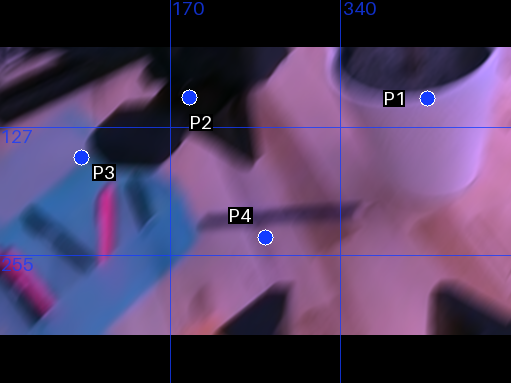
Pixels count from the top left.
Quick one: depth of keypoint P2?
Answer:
The depth is 34.9 cm.
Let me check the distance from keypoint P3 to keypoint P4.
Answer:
They're about 29.4 cm apart.
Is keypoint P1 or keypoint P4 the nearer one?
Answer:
That's keypoint P1.
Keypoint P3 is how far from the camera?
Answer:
Depth: 67.0 cm.
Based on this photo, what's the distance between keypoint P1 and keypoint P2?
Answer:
Straight line: 16.0 cm.
